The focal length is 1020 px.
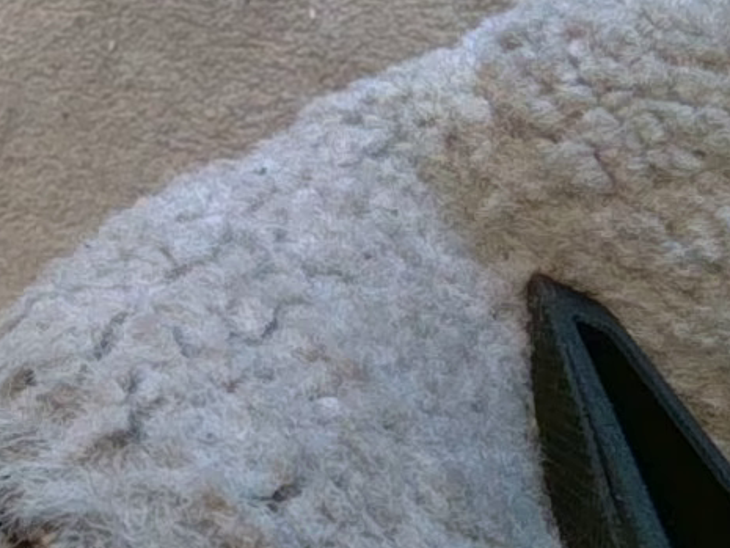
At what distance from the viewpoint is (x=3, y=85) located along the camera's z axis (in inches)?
15.96

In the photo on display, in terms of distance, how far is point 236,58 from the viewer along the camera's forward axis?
14.17 inches

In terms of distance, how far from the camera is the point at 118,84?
1.251 feet

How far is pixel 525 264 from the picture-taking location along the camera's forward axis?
13.4cm
